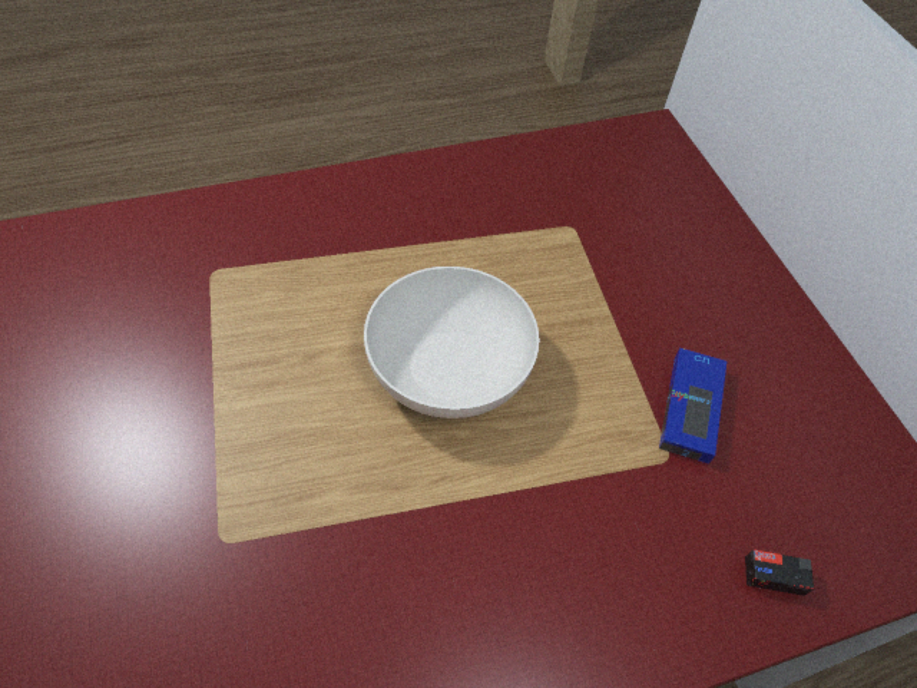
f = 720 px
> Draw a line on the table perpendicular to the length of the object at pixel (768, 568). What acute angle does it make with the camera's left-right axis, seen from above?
About 85°.
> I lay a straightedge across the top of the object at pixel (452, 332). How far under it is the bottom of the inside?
About 2.9 in.
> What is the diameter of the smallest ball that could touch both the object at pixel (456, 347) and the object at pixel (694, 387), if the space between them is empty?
About 7.3 in.
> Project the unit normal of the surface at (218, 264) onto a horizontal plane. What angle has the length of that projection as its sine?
About 1°.
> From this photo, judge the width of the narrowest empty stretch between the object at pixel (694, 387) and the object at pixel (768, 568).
About 4.7 in.
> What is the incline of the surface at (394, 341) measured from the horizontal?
About 37°.
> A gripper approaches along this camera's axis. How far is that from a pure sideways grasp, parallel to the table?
About 55°.
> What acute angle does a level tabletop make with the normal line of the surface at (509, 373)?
About 50°.
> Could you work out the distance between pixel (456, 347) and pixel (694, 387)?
About 12.6 in.
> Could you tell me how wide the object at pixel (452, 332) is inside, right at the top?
About 8.5 in.
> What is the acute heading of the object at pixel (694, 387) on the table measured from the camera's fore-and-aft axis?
About 13°.
